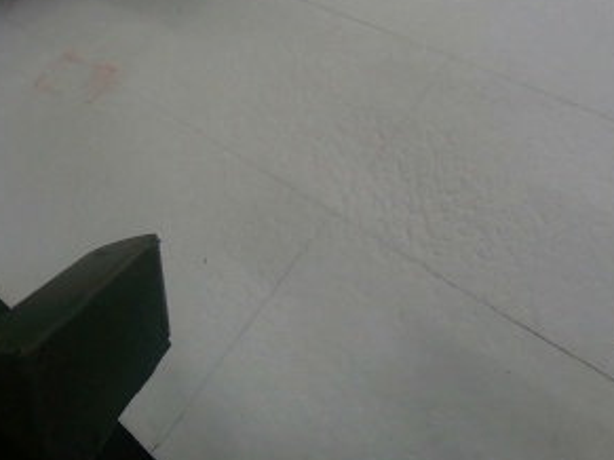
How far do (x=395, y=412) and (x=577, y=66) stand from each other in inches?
6.37

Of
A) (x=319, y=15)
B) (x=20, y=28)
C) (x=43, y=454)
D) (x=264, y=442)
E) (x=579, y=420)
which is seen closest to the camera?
(x=43, y=454)

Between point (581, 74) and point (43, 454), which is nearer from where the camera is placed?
point (43, 454)

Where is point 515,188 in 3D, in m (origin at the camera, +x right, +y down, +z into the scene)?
(0.082, -0.016, 0.172)

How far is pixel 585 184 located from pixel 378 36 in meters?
0.12

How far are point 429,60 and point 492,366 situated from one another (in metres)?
0.14

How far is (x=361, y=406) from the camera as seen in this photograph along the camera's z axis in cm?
15.6

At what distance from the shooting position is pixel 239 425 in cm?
16.5

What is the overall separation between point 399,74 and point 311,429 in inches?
6.05

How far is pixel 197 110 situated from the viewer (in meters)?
0.23

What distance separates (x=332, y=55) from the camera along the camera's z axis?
0.22 m

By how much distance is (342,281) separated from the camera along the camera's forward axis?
0.575ft

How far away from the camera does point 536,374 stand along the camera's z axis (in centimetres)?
14.5

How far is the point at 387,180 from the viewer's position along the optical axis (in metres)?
0.19

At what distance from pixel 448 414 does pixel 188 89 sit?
0.622 feet

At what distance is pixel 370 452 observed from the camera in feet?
0.49

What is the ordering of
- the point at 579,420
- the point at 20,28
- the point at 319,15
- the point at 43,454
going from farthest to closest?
1. the point at 20,28
2. the point at 319,15
3. the point at 579,420
4. the point at 43,454

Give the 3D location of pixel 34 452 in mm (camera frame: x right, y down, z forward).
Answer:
(-33, 27, 59)

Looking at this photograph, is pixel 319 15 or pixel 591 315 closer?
pixel 591 315

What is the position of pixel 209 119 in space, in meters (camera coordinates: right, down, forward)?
(-0.046, -0.053, 0.224)

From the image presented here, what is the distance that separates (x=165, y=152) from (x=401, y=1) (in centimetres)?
13.9

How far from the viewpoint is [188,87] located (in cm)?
23.6

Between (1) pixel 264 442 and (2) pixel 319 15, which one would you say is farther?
(2) pixel 319 15
